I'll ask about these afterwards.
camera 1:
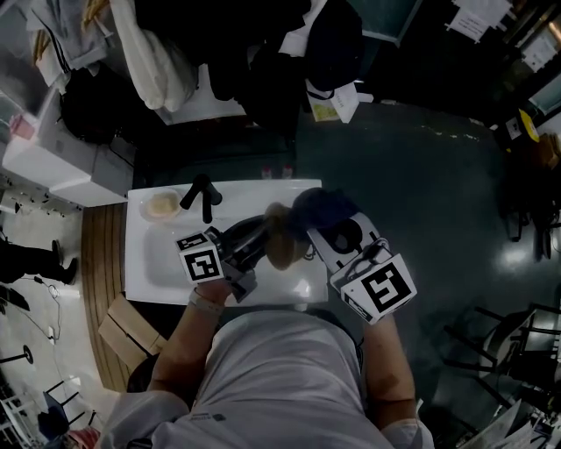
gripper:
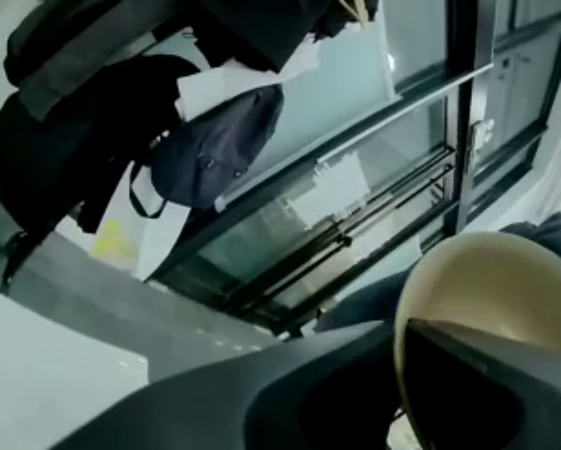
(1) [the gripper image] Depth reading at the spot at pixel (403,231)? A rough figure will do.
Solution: About 2.7 meters
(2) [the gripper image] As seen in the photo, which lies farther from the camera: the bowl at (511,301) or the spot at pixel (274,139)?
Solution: The spot at pixel (274,139)
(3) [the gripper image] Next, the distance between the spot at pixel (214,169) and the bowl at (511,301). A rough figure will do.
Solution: About 0.6 meters
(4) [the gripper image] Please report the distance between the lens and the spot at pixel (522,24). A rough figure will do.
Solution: About 1.3 meters
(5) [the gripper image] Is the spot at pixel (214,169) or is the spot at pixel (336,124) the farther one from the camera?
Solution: The spot at pixel (336,124)
